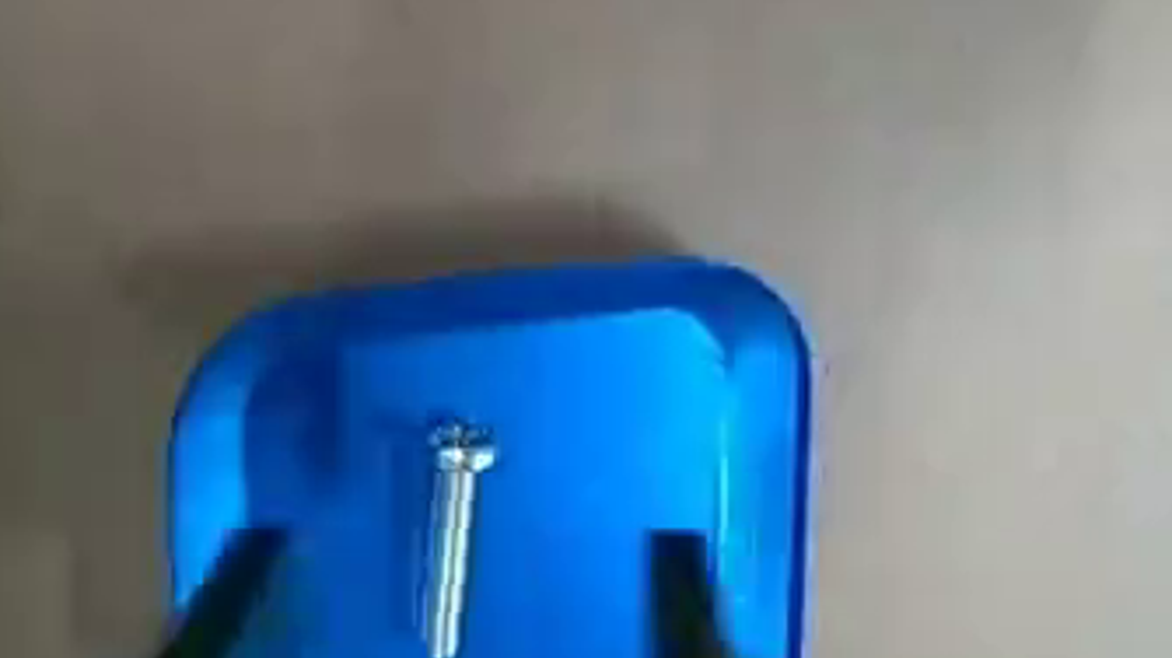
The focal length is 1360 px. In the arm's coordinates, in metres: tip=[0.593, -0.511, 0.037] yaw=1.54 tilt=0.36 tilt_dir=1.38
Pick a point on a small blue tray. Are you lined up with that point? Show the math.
Small blue tray: at (613, 372)
Where the gripper would land: (414, 500)
Gap right in the image ≈ 0.028 m
Gap up in the image ≈ 0.015 m
Image right, in the arm's axes = (cos(yaw), sin(yaw)) = (cos(1.54), sin(1.54)) = (0.031, 1.000)
Image up, in the arm's axes = (-sin(yaw), cos(yaw)) = (-1.000, 0.031)
Move = gap right × image right + gap up × image up = 0.028 × (0.031, 1.000) + 0.015 × (-1.000, 0.031) = (-0.014, 0.028) m
Target = tip + move = (0.593, -0.511) + (-0.014, 0.028) = (0.579, -0.483) m
Distance to move = √((-0.014)² + 0.028²) = 0.031 m
Lined up (within 0.02 m)? 0.031 ≥ 0.02, so no
